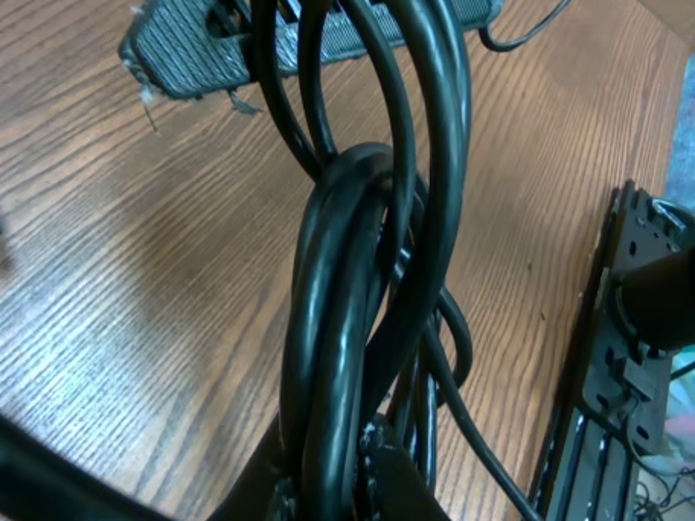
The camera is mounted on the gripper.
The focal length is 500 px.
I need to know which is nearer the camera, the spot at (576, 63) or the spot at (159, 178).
Should be the spot at (159, 178).

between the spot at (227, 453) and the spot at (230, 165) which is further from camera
It's the spot at (230, 165).

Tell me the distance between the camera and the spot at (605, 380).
The camera is 32.9 centimeters from the spot at (605, 380).

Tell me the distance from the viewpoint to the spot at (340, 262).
About 8.3 centimeters.

